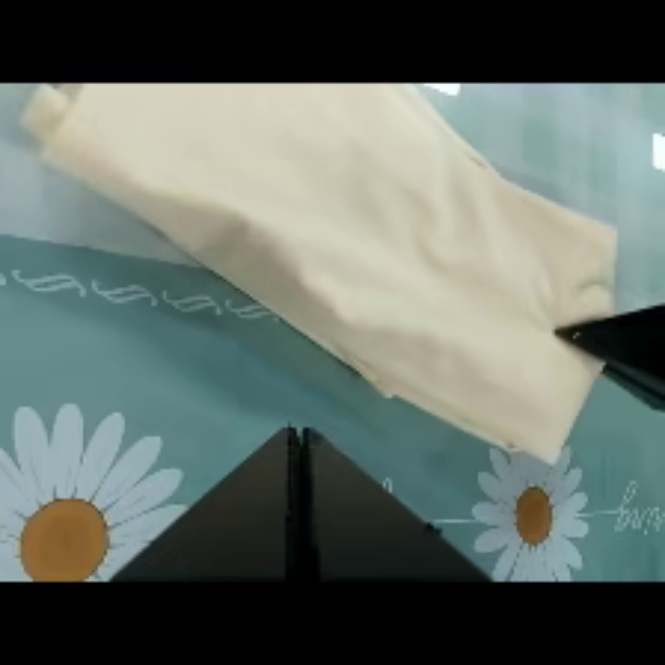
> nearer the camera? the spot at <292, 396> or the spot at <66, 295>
The spot at <66, 295>.
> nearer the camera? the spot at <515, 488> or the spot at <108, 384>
The spot at <108, 384>.
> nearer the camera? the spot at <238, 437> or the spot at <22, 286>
The spot at <22, 286>.
